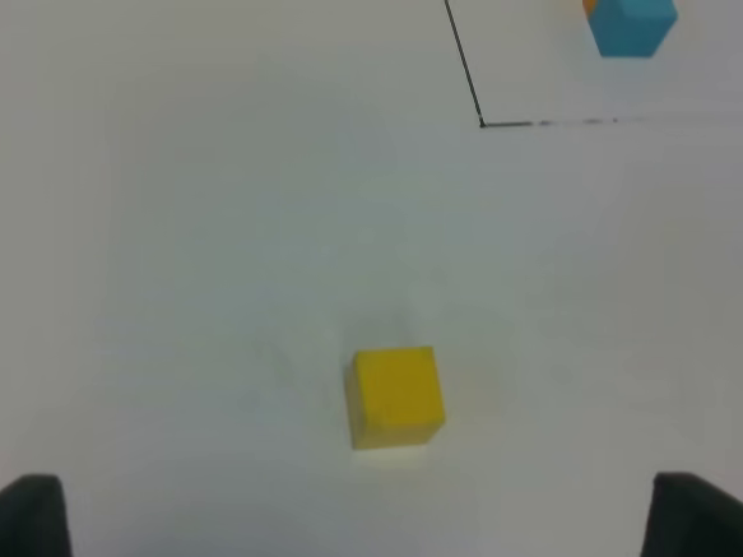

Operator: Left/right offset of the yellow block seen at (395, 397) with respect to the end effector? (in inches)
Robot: right: 0.9 in
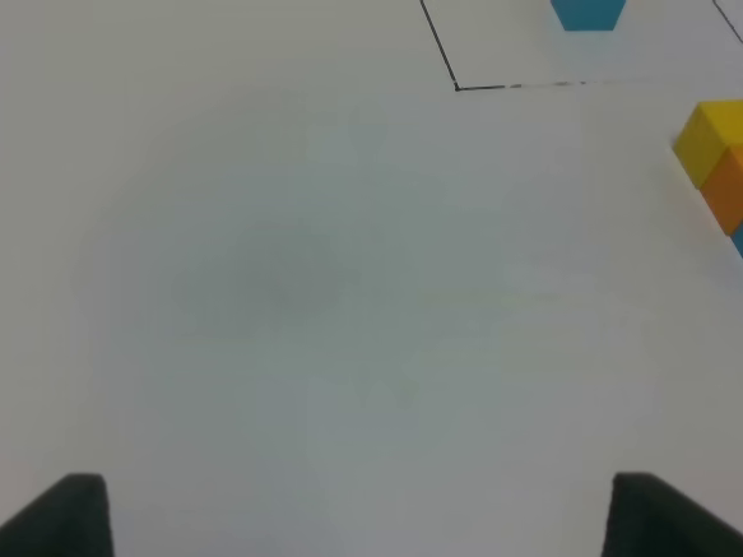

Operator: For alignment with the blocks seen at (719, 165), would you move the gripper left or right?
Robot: right
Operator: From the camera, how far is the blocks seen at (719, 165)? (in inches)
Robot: 18.4 in
